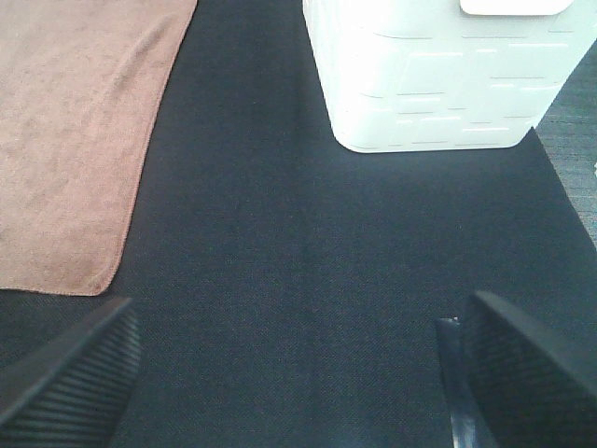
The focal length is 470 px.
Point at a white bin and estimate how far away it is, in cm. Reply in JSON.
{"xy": [438, 84], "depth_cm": 40.9}
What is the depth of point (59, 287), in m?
0.376
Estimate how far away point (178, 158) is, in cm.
46.7
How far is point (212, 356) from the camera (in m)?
0.349
